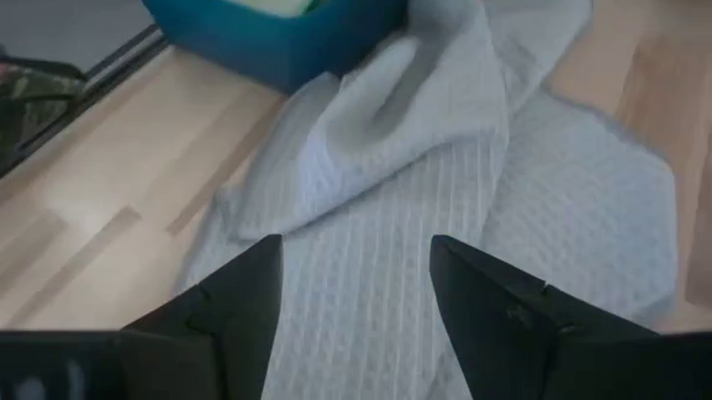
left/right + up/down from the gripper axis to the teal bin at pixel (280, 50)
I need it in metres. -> Left: 0.034 metres and up: 0.044 metres
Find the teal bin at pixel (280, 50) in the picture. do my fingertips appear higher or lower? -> Lower
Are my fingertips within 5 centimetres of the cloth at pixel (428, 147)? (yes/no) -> No
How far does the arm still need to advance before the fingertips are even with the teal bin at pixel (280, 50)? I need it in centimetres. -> Approximately 15.8 centimetres
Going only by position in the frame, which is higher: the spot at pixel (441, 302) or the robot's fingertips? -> The robot's fingertips
